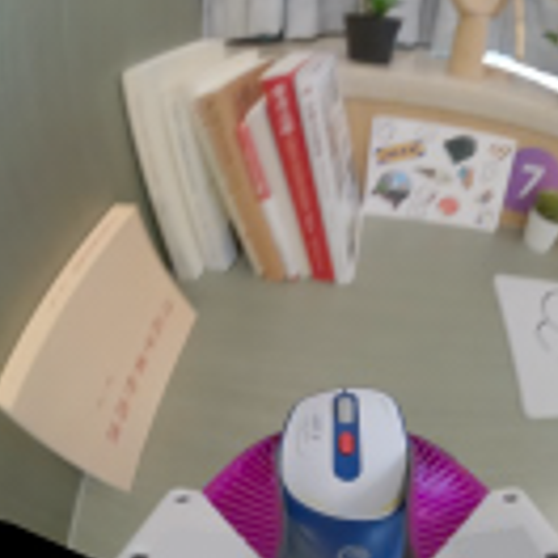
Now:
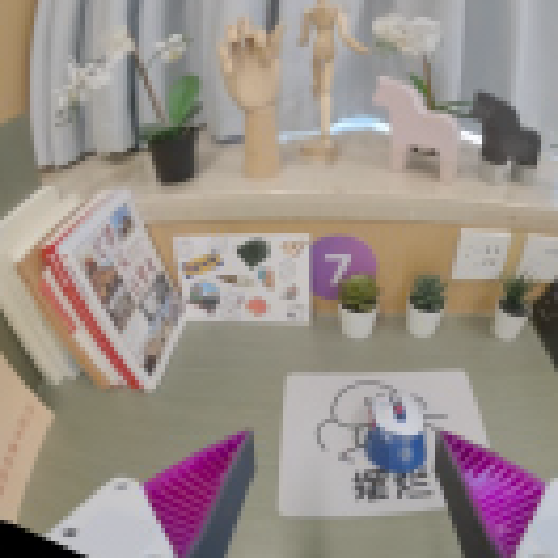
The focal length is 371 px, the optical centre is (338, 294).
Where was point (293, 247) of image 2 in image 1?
[500, 150]
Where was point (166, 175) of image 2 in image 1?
[360, 55]
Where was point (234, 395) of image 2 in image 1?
[446, 291]
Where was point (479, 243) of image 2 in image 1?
out of view
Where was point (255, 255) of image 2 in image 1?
[462, 151]
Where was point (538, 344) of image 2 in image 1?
out of view
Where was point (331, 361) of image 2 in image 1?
[526, 269]
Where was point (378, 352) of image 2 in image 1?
out of view
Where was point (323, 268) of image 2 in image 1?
[519, 178]
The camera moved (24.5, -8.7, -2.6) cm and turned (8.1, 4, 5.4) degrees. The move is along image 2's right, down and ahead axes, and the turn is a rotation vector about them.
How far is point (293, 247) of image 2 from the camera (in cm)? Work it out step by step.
Same point in image 1: (500, 150)
Lens distortion: too large to triangulate
Depth by eye ≈ 53.4 cm
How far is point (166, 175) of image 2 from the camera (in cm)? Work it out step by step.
Same point in image 1: (360, 55)
Lens distortion: too large to triangulate
Depth by eye ≈ 51.2 cm
